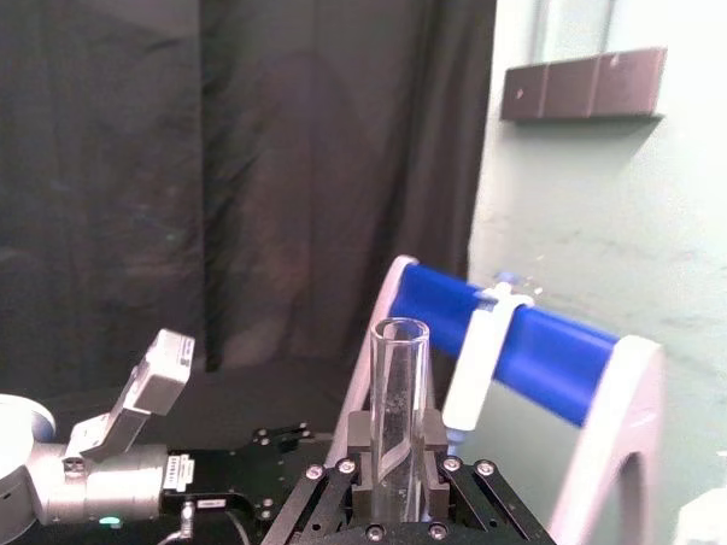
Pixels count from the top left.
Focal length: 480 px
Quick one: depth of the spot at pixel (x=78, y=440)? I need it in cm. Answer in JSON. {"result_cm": 34.0}
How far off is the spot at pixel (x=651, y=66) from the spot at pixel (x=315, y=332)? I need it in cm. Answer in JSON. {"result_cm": 68.2}
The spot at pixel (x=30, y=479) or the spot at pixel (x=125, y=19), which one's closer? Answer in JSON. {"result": "spot at pixel (x=30, y=479)"}
